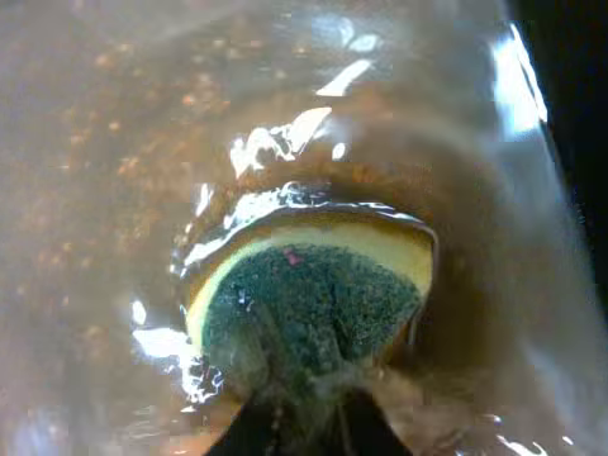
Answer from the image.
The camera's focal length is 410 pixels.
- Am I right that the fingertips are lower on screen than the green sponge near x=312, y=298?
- Yes
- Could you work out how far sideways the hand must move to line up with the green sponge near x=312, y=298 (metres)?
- Right 0.001 meters
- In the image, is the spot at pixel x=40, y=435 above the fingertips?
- No
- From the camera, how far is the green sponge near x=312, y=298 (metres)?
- About 0.093 meters
